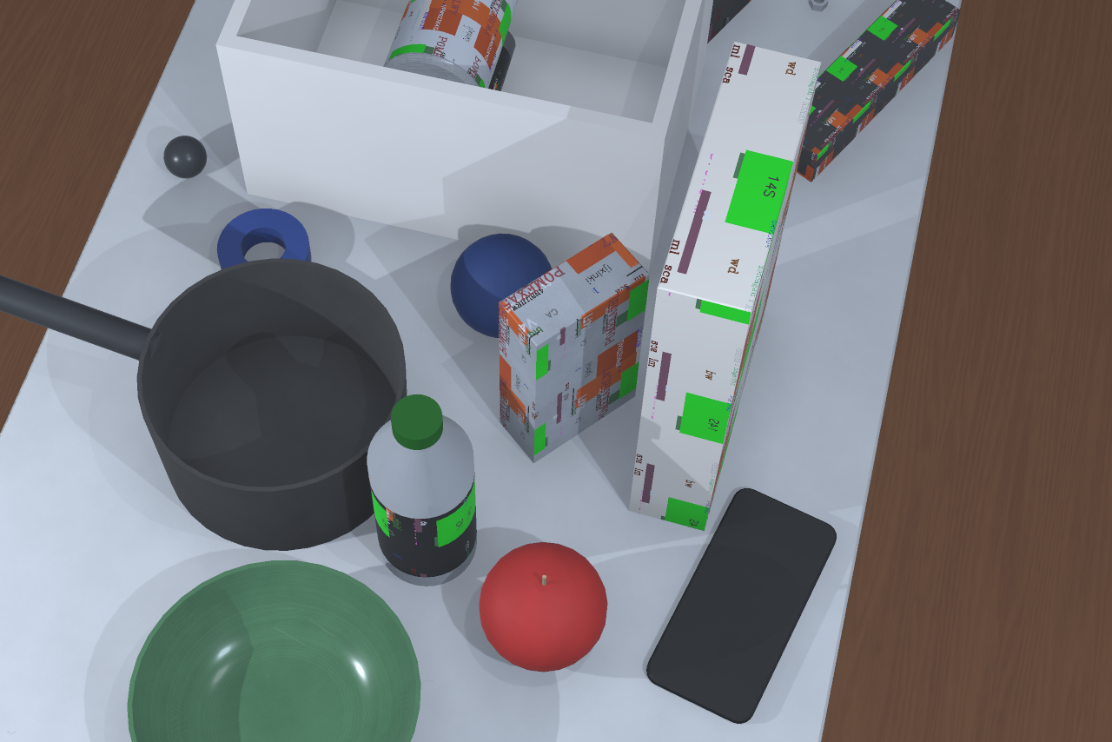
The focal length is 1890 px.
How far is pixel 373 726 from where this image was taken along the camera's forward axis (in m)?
1.172

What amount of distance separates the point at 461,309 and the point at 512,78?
0.234m

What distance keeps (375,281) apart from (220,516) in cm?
22.5

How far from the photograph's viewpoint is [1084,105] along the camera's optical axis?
2371 millimetres

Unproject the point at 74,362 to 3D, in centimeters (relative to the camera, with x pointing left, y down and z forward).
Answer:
(33.4, -0.6, 130.8)

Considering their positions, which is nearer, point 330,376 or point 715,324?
point 715,324

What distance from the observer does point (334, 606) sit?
1197 millimetres

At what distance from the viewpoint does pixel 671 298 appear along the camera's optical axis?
1.020 m

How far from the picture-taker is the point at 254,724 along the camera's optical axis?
3.869 ft

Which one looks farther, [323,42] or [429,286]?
[323,42]

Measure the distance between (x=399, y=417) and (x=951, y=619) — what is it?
1093mm

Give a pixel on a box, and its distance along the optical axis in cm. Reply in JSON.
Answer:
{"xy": [872, 76], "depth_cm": 140.3}

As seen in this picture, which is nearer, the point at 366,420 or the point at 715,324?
the point at 715,324

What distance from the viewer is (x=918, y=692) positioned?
198.6 centimetres

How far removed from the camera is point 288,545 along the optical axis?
4.049ft

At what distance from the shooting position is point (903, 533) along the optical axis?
2.076 m

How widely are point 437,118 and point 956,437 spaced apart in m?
1.067

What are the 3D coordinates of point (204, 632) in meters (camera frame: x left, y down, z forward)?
(0.222, 0.165, 1.190)
